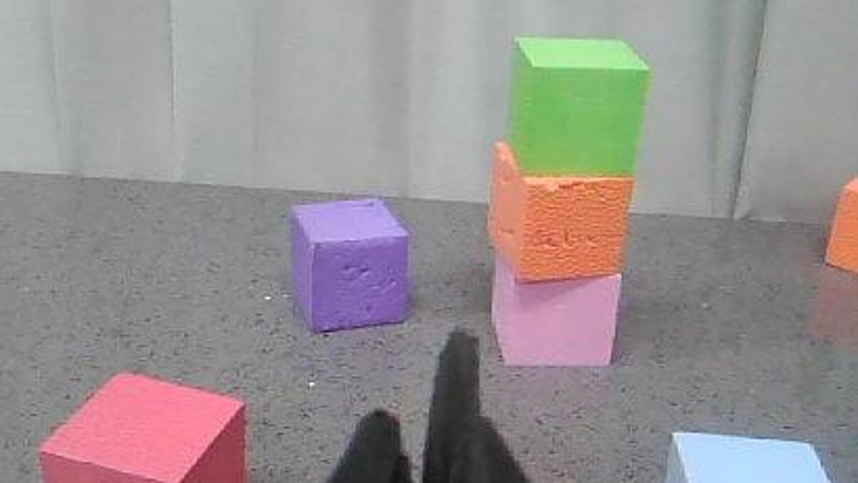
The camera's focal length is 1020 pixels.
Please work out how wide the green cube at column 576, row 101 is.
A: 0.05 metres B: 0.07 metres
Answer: B
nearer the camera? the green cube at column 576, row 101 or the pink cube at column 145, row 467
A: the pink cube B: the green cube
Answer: A
